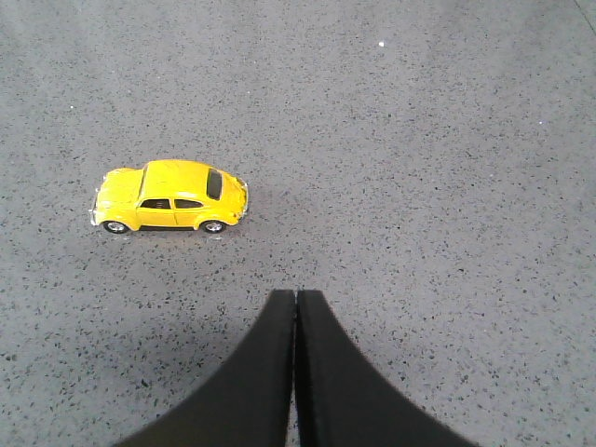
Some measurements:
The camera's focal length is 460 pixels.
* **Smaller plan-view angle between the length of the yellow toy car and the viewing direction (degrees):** 87
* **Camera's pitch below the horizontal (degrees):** 56
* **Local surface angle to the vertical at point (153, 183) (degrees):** 76
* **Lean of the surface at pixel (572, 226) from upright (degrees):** 90
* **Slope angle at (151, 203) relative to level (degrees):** 71
